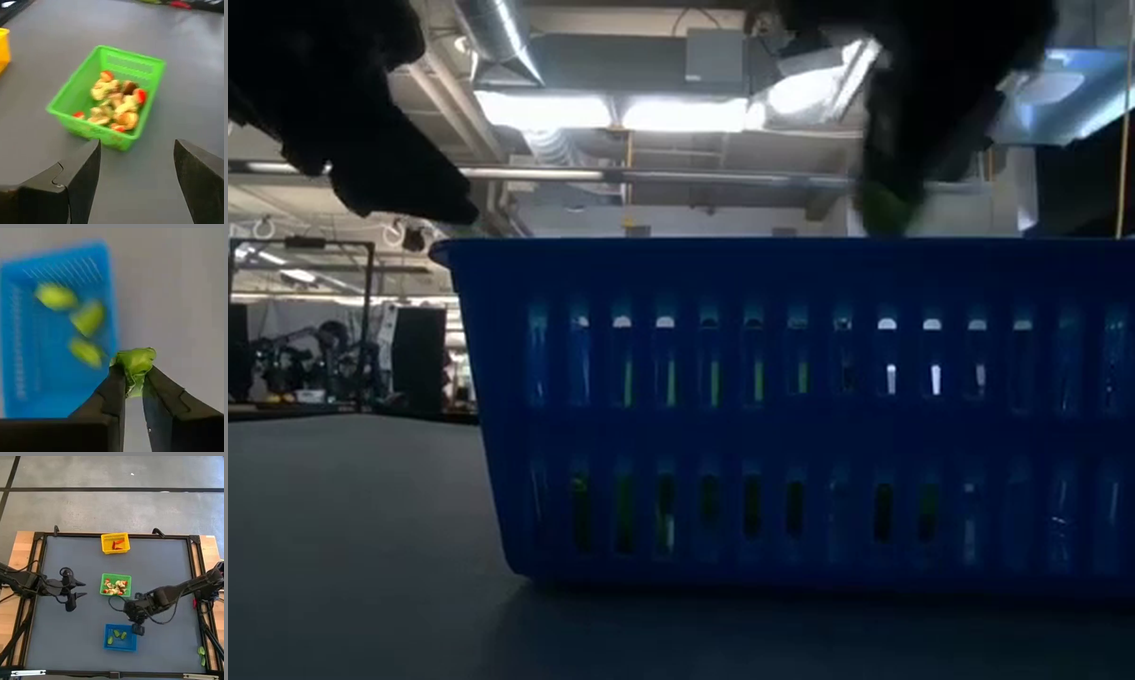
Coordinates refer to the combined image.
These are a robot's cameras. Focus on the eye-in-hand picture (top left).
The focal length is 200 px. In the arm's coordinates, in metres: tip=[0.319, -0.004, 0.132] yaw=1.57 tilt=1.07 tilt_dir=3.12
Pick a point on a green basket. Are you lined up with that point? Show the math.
Green basket: pixel (108, 96)
Spot straight below the gripper: (124, 219)
Error right in the image ≈ -0.023 m
Error up in the image ≈ 0.163 m
Image right, in the arm's axes = (cos(yaw), sin(yaw)) = (cos(1.57), sin(1.57)) = (0.001, 1.000)
Image up, in the arm's axes = (-sin(yaw), cos(yaw)) = (-1.000, 0.001)
Move = error right × image right + error up × image up = -0.023 × (0.001, 1.000) + 0.163 × (-1.000, 0.001) = (-0.163, -0.023) m
Target = tip + move = (0.319, -0.004) + (-0.163, -0.023) = (0.156, -0.027) m
Length of the move = √((-0.163)² + (-0.023)²) = 0.165 m
Lined up (within 0.02 m)? 0.165 ≥ 0.02, so no
